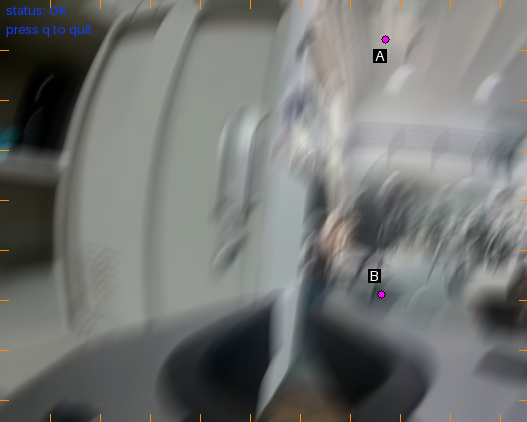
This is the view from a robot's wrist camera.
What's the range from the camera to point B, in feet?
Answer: Approximately 5.5 feet.
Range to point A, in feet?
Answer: Approximately 9.7 feet.
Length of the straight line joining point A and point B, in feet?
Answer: Approximately 16.8 feet.
